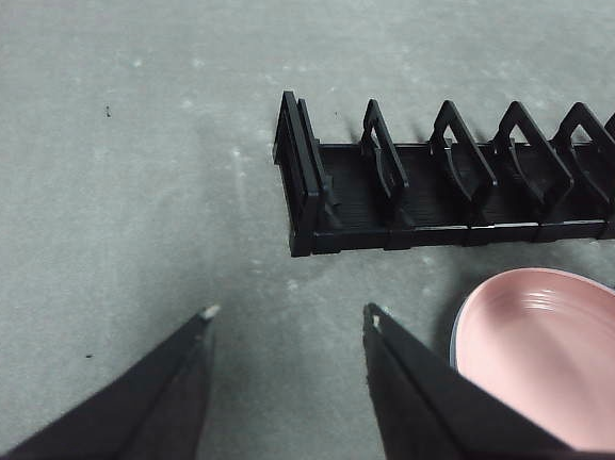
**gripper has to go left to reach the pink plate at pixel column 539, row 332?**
No

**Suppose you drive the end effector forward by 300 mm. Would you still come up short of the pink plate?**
No

